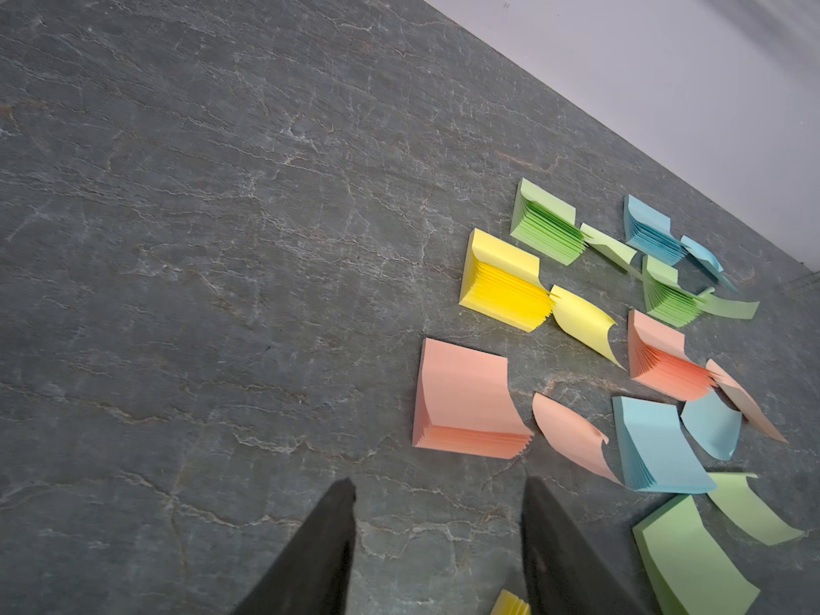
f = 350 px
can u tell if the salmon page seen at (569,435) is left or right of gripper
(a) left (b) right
(b)

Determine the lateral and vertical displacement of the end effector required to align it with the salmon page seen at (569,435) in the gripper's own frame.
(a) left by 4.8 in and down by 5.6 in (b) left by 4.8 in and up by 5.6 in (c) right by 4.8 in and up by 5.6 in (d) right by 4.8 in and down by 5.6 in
(d)

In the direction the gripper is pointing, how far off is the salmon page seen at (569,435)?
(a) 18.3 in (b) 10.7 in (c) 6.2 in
(c)

